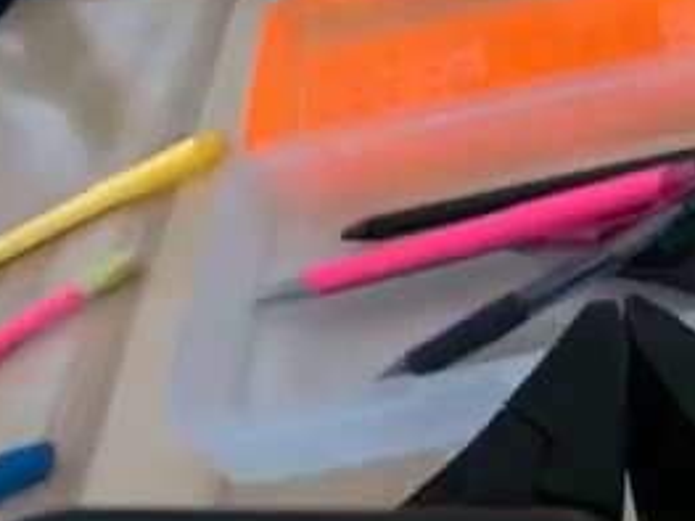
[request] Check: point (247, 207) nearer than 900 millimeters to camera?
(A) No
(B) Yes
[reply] B
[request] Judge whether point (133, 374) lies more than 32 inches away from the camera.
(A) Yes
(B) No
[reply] B
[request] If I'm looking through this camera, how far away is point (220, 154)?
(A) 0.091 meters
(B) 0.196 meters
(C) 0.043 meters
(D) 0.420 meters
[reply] D
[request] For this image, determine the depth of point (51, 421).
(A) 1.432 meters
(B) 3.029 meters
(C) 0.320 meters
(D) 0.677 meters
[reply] C
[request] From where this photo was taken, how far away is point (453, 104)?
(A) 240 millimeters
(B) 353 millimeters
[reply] B
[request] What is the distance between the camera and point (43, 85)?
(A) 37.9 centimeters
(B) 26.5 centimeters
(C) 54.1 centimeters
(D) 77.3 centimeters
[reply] C
